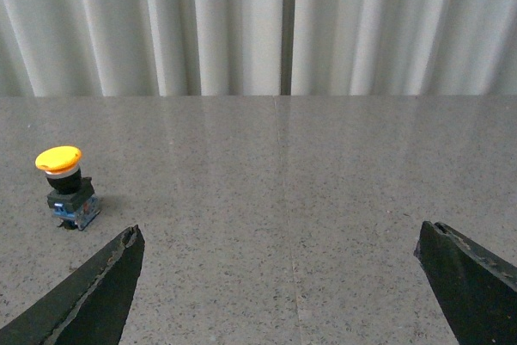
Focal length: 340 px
how far forward along the gripper's axis is the yellow cap seen at (57, 160) relative to the finger tips
I need it in millimetres. No need to be exact. Digits only. 189
left or right of the jaws: the yellow cap seen at (57, 160) left
